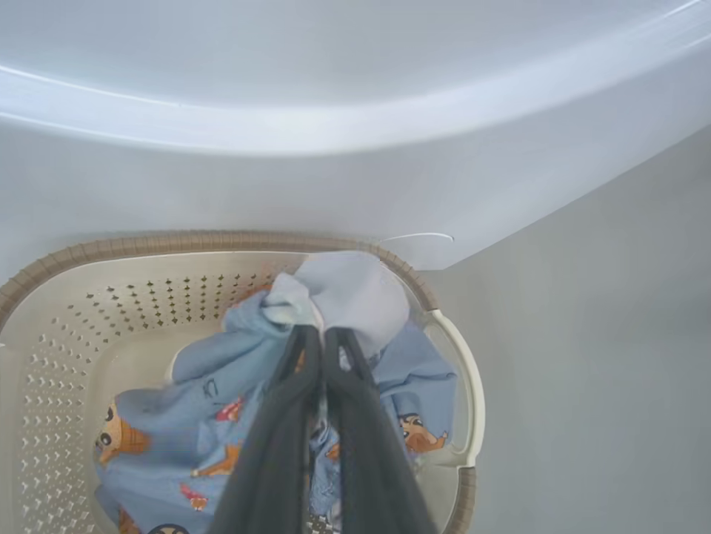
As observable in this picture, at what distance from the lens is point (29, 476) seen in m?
0.21

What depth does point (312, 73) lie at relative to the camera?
5.98 inches

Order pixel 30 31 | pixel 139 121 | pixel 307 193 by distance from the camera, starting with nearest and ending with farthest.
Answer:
pixel 30 31 → pixel 139 121 → pixel 307 193

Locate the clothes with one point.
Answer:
[207, 423]

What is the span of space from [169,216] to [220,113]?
82 mm

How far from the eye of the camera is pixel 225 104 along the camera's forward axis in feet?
0.50

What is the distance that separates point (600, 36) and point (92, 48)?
0.20 m

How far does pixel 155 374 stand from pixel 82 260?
127mm

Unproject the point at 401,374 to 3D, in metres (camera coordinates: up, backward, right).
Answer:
(-0.064, -0.227, 0.027)

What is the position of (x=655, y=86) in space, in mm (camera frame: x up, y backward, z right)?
(88, -182, 146)

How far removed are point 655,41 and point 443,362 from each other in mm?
194

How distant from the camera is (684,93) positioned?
7.66 inches

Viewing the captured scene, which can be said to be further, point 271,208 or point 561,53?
point 271,208

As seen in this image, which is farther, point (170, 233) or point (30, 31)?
point (170, 233)

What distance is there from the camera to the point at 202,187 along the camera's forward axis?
0.633ft

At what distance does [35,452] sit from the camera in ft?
0.73

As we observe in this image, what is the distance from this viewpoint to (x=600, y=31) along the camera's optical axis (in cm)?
15.8

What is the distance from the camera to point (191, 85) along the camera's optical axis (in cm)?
14.1
